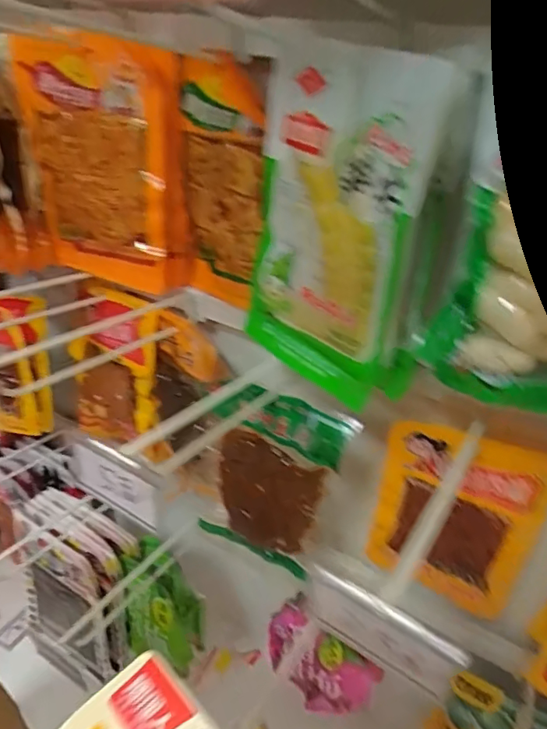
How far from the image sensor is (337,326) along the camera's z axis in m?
0.430

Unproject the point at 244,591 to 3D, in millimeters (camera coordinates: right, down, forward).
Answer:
(-50, 389, 899)

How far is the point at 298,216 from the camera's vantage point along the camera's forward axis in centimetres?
43.3

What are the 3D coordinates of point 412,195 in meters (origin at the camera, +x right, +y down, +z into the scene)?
(0.092, -0.113, 0.348)

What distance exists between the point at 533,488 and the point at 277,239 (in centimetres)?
30.9

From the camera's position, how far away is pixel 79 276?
0.633 m

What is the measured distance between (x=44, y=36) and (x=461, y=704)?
82.1cm

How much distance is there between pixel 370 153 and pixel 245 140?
0.164m

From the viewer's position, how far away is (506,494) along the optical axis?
0.462 m

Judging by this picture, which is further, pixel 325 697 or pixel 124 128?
pixel 325 697

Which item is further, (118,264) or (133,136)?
(118,264)

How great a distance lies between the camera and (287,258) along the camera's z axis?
1.504ft

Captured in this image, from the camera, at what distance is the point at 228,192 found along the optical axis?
0.520 meters

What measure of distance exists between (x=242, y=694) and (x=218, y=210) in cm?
73.2

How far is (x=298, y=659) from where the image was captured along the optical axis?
0.671 m

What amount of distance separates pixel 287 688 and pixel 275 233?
72.3cm

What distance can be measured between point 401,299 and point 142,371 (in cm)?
37.5

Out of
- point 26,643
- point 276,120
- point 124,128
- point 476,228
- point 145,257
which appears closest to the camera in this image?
point 476,228

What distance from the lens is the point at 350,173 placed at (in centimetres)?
38.3

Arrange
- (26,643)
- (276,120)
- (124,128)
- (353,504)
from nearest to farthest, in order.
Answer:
(276,120), (124,128), (353,504), (26,643)

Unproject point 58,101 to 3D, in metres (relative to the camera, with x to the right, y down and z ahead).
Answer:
(-0.216, -0.265, 0.529)

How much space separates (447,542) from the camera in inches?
19.91
